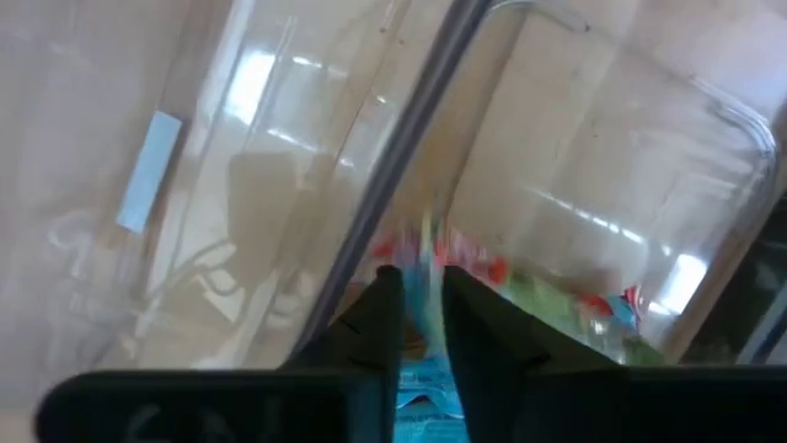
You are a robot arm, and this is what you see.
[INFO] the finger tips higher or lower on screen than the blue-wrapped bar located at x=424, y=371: higher
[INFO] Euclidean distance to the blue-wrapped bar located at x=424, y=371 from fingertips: 3 cm
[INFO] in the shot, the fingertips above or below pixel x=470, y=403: above
